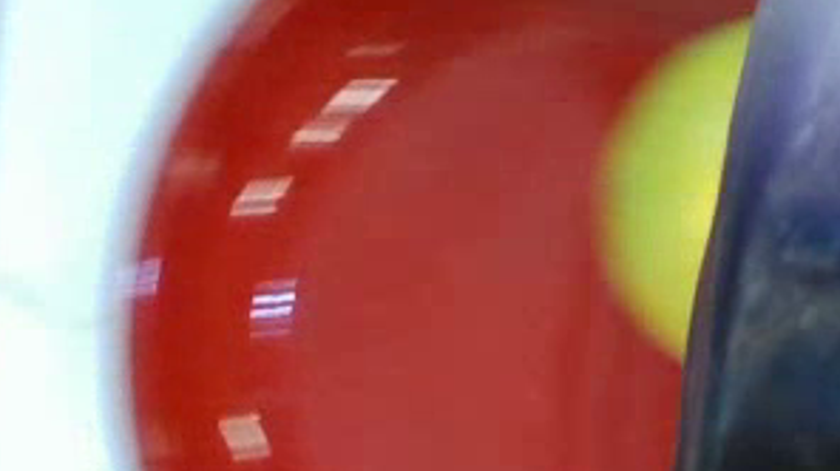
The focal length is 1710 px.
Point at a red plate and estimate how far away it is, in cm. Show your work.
Pixel: (407, 415)
Edges: (142, 256), (658, 349)
Size in the image = sqrt((658 - 142)^2 + (349 - 256)^2) = 524 px
Actual size: about 14.1 cm
Distance = focal length * actual size / size in the image = 1710 * 14.1 / 524 = 46.0 cm
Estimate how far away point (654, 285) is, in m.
0.370
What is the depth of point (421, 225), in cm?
46.6
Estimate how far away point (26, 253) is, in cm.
51.4
